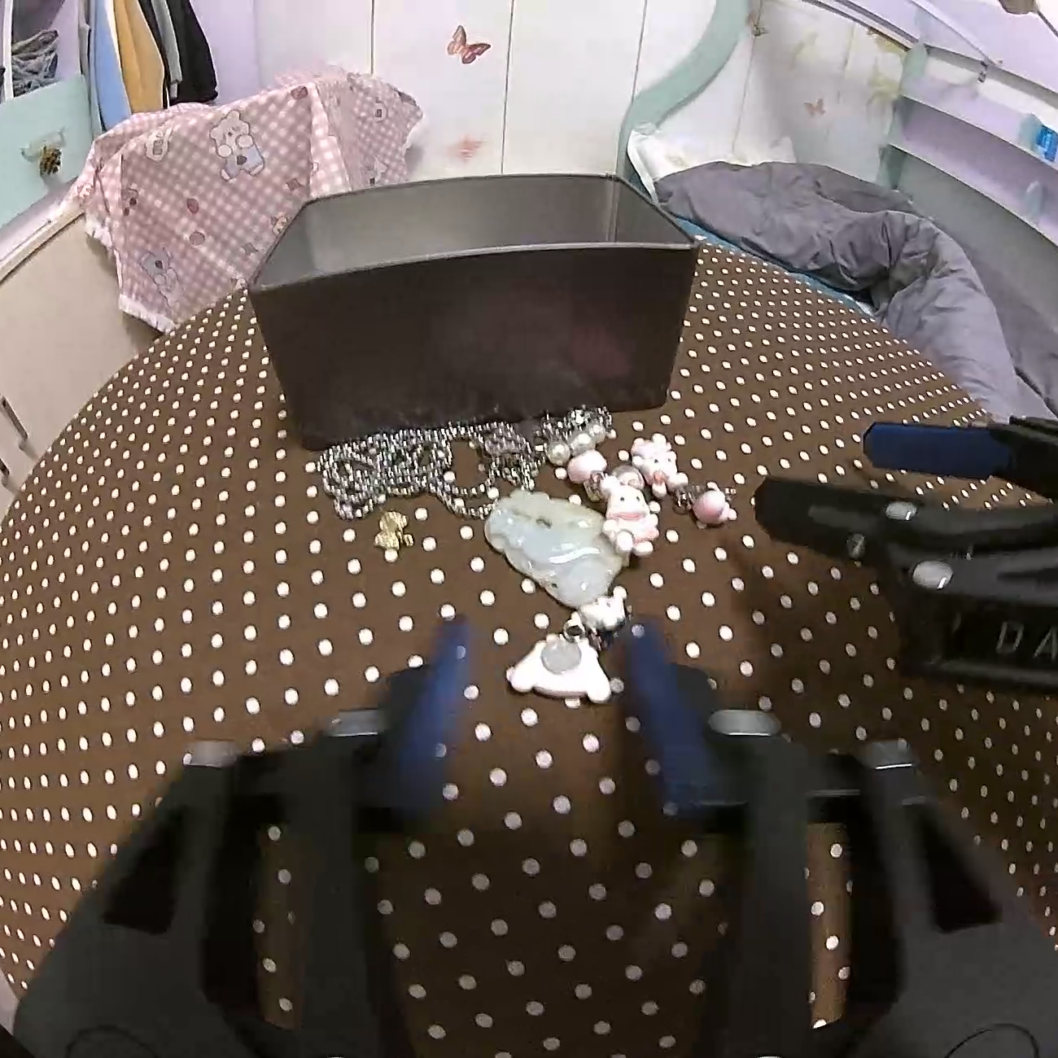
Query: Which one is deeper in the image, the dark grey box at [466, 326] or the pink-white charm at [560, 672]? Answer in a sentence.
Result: The dark grey box is the more distant one.
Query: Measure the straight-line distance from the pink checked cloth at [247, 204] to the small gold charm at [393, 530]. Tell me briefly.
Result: Around 33.6 inches, point to point.
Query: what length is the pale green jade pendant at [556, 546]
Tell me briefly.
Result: Probably 1.7 inches.
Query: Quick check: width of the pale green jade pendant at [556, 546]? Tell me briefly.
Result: Somewhere near 1.1 inches.
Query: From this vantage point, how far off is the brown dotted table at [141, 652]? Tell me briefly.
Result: Somewhere near 4.5 inches.
